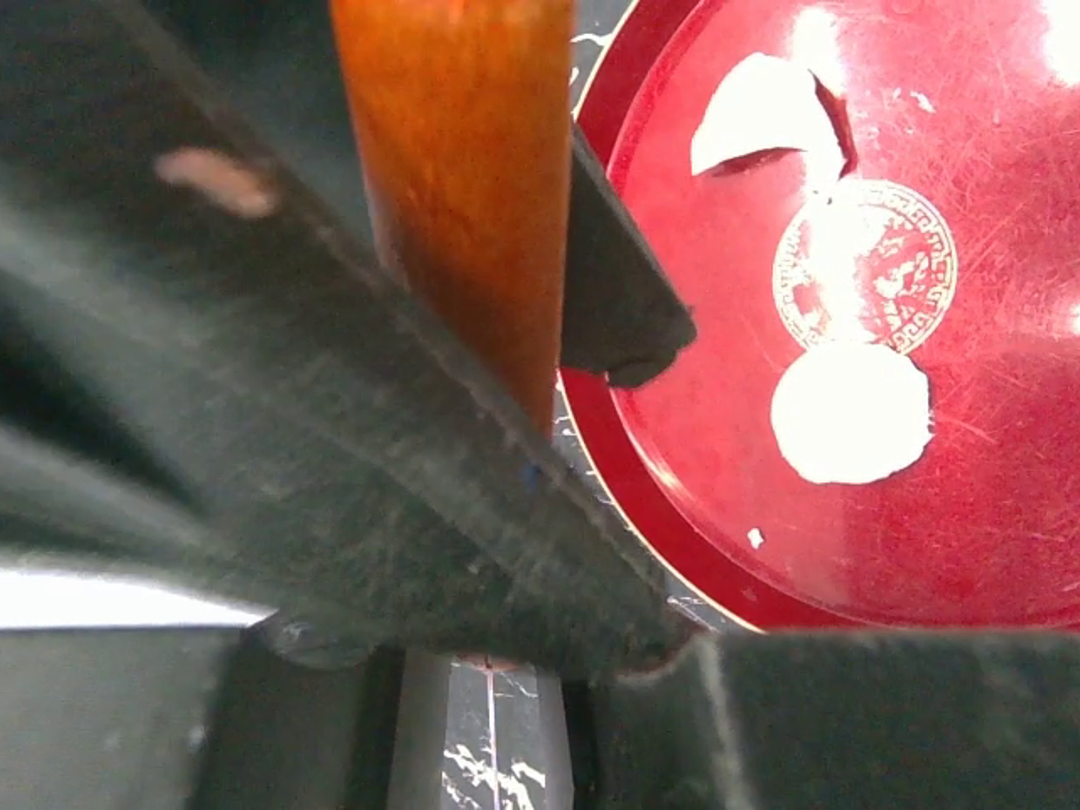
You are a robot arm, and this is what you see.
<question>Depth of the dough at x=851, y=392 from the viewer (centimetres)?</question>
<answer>28.7 centimetres</answer>
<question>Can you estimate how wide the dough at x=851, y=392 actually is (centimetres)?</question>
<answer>6.1 centimetres</answer>
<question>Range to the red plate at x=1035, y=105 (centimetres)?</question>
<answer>23.0 centimetres</answer>
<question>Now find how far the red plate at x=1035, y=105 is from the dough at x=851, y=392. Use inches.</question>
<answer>4.4 inches</answer>
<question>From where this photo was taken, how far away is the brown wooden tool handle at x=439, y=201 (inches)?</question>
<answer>2.6 inches</answer>
